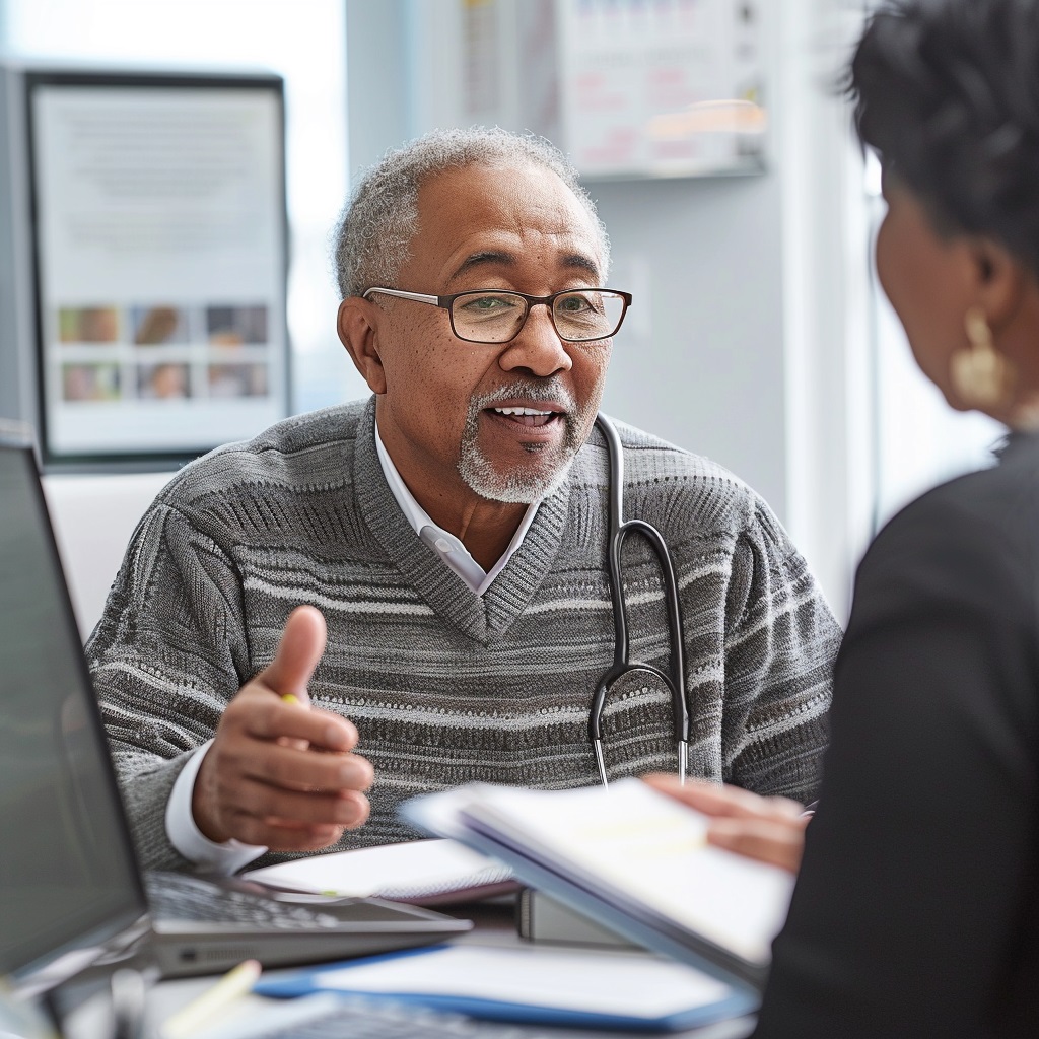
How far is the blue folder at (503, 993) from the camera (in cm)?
141.1
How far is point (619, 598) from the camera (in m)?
2.003
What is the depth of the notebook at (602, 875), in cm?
141.1
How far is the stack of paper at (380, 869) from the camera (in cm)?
170.0
